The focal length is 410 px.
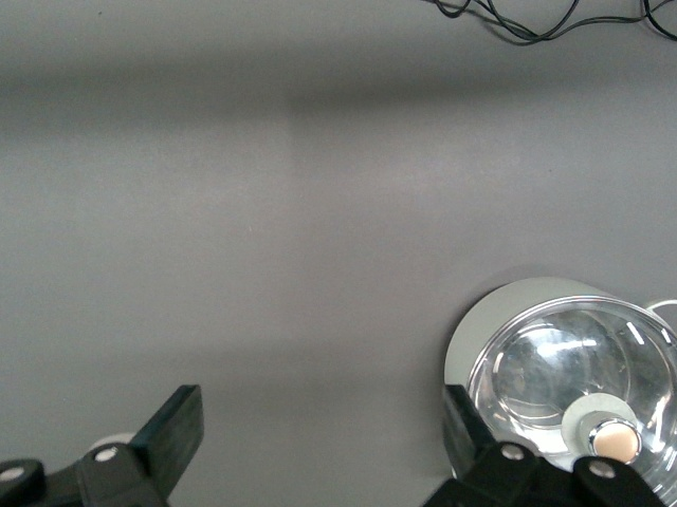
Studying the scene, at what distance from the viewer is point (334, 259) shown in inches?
22.13

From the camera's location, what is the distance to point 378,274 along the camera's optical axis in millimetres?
559

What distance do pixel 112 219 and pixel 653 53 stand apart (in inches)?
29.67

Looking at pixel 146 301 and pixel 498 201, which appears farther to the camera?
pixel 146 301

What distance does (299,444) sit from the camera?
1.916ft

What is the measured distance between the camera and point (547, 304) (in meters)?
0.415

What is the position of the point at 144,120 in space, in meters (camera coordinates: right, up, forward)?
(-0.276, 0.189, 0.570)

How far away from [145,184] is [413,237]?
382mm

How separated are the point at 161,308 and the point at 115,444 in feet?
1.678

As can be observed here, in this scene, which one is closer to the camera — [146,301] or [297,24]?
[297,24]

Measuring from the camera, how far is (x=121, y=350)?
1.954ft

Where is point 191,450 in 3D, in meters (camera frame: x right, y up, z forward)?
(-0.053, -0.069, 0.144)

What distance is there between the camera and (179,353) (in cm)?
58.9

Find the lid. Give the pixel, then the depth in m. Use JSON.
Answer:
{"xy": [577, 386], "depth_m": 0.514}

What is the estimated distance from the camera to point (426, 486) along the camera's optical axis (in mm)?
574

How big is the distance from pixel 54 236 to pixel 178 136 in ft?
0.777

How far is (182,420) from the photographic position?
0.442 ft
